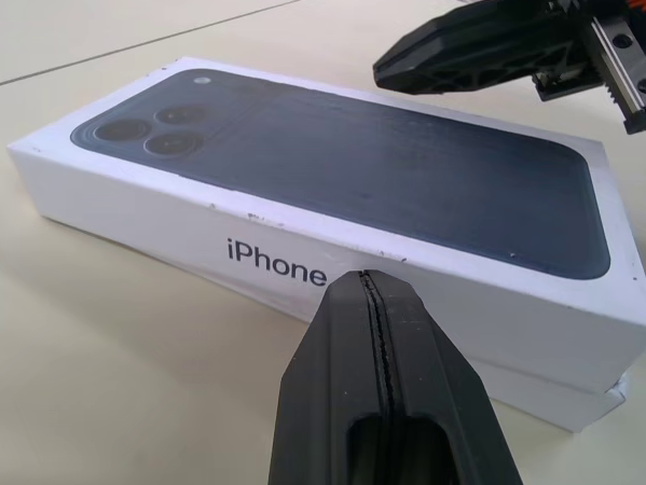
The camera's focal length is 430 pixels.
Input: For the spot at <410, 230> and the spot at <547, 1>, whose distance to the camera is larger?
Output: spot at <547, 1>
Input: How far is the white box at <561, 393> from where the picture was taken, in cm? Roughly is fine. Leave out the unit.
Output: 11
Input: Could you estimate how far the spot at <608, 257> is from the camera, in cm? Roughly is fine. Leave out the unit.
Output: 10
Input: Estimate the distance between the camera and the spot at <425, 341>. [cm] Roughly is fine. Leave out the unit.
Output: 7
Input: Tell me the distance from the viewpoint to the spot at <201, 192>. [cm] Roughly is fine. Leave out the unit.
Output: 11
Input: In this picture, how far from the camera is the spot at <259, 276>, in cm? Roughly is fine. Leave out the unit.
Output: 12
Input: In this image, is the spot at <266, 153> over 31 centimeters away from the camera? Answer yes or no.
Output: No.
